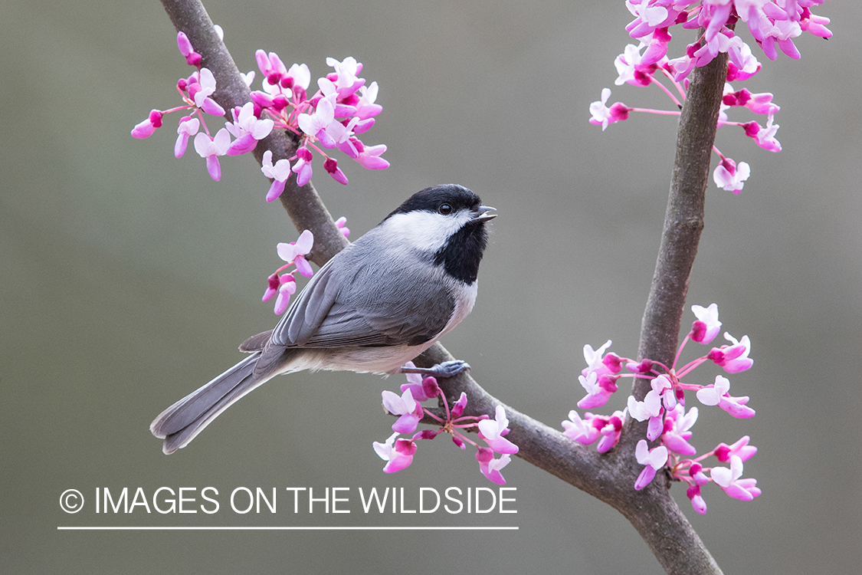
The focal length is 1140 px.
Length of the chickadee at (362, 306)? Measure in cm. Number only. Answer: 11.4
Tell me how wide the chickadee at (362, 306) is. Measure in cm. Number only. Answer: 4.5
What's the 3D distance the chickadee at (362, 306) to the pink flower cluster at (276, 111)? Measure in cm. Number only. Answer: 6.0
